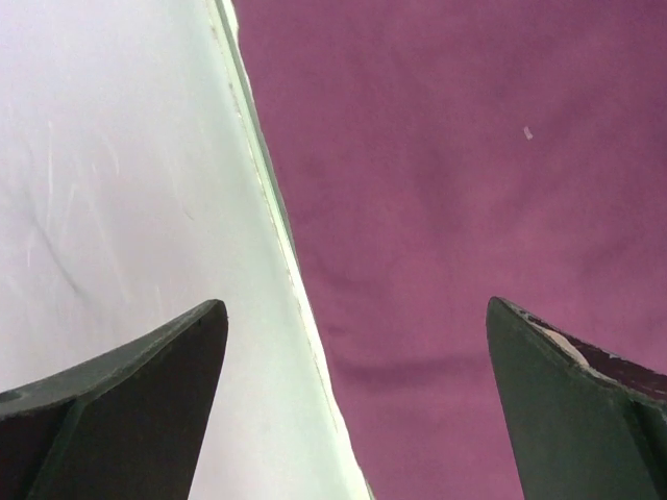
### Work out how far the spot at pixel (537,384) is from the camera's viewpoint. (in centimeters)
10.3

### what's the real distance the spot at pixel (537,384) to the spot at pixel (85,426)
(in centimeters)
9.2

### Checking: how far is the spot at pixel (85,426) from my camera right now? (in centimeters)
7.4

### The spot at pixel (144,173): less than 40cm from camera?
yes

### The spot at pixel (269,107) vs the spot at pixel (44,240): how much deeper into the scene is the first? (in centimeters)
8.3

